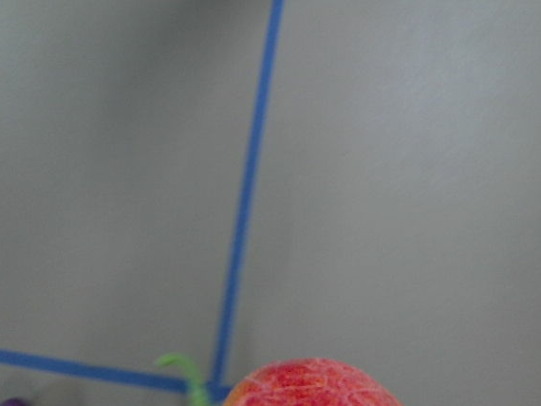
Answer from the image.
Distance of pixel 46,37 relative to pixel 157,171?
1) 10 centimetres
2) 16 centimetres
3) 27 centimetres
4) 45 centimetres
2
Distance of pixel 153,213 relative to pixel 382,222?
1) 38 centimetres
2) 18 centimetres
2
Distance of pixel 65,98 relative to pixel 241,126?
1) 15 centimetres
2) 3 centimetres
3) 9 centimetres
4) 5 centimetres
1
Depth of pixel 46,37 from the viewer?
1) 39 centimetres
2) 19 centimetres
1
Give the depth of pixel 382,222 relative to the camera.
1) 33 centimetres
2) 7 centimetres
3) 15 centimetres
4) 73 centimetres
1
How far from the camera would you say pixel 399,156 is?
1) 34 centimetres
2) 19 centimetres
1
